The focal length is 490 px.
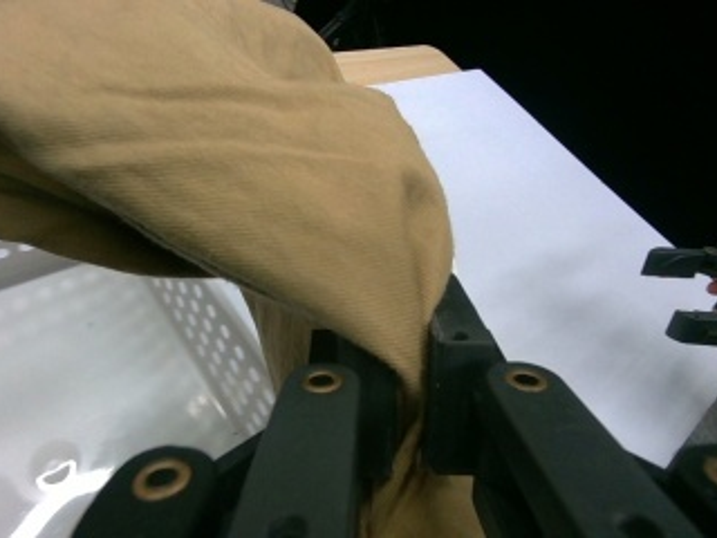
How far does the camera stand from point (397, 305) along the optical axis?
86 millimetres

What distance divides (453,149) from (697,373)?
0.351 metres

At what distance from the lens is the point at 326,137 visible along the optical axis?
90 millimetres

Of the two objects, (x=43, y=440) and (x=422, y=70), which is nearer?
(x=43, y=440)

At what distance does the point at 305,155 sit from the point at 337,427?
4.6cm

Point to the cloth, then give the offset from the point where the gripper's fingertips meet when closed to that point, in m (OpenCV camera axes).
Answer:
(216,169), offset (-0.031, -0.023, -0.038)

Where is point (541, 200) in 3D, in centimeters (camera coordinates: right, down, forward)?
(21.8, -8.2, 58.2)

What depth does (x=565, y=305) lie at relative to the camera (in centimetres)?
48.4

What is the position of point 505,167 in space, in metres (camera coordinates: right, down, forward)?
(0.181, -0.126, 0.601)

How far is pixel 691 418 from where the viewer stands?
44.7cm

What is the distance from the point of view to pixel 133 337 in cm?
32.2

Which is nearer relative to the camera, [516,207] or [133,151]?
[133,151]

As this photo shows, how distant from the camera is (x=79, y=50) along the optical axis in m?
0.076

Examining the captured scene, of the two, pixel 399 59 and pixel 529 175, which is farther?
pixel 399 59

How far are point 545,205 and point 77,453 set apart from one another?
522mm

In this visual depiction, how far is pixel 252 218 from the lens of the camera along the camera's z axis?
0.077 metres

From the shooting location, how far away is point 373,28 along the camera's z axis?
1513 mm

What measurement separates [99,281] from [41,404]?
0.298 feet
